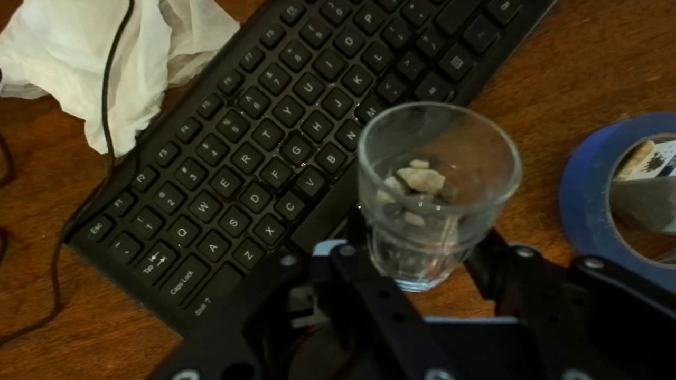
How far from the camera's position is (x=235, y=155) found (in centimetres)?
23.3

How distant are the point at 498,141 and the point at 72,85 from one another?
232mm

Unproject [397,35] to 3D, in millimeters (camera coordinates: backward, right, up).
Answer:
(-238, 35, 96)

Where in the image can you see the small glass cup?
[438, 206]

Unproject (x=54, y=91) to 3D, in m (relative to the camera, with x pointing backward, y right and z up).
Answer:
(-0.225, -0.166, 0.058)

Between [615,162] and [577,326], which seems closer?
[577,326]

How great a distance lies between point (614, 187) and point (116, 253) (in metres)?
0.30

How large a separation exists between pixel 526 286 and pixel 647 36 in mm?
256

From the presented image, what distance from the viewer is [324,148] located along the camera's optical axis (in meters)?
0.23

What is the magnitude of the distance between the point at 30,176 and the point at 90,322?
0.10 m

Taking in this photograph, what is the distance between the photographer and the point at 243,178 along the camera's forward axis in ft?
0.76

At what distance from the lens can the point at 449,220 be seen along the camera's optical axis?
4.76 inches

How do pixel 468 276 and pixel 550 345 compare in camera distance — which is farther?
pixel 468 276

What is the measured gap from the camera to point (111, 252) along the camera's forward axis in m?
0.23

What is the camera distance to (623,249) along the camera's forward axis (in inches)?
8.99

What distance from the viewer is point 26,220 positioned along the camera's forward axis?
0.25 metres

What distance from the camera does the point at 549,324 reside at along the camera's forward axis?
0.09 meters

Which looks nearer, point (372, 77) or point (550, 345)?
point (550, 345)
